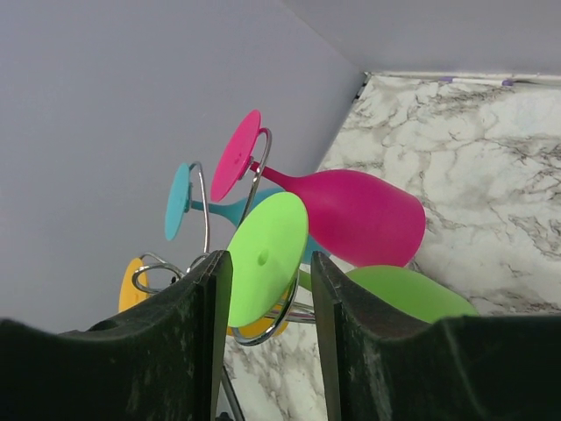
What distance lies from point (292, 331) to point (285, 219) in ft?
1.674

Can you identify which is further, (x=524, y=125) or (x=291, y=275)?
(x=524, y=125)

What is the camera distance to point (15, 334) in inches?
1.37

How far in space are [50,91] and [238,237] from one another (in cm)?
52.0

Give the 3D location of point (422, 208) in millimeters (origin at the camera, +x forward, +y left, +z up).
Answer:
(298, -121, 4)

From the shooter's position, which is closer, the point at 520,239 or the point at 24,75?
the point at 520,239

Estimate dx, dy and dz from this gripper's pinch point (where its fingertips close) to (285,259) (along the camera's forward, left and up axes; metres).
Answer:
(0.009, -0.007, -0.002)

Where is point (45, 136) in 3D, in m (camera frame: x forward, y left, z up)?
(0.557, 0.391, 0.126)

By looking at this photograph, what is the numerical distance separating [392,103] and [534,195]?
0.317 meters

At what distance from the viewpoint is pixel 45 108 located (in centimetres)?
54.4

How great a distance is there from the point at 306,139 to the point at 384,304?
0.707 meters

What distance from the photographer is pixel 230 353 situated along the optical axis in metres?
0.765

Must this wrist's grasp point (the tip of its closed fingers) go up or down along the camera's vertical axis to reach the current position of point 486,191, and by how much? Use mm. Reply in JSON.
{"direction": "up", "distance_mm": 47}

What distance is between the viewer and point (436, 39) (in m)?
0.504

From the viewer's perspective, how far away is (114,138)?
23.70 inches

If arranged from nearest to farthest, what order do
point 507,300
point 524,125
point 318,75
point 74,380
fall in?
point 74,380
point 507,300
point 524,125
point 318,75

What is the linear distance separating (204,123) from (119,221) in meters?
0.249

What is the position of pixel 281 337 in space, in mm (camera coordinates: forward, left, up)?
(653, 3, -236)

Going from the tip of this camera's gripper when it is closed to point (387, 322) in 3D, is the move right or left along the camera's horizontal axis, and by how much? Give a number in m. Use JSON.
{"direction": "right", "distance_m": 0.028}

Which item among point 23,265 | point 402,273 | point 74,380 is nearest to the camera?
point 74,380

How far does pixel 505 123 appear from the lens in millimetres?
455

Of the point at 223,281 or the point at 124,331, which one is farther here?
the point at 223,281

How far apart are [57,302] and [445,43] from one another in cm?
81.1

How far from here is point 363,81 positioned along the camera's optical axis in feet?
2.544

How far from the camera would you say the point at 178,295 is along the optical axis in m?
0.092

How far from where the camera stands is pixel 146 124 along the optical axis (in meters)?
0.617

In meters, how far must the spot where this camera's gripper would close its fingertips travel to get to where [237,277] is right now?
0.045
